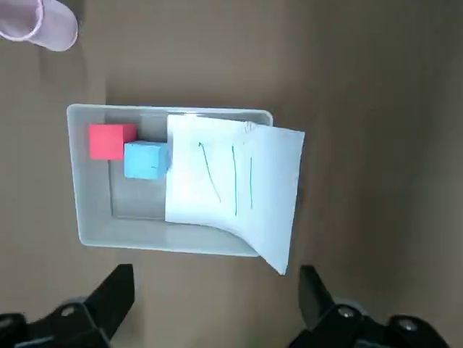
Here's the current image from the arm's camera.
Where would you grab the red block at (112,141), its right or left side, to pull it out toward the nearest side edge of the image?

Left

Pushing the light-blue block at (146,160) rightward: does that bring it nearer the image centre?

Yes

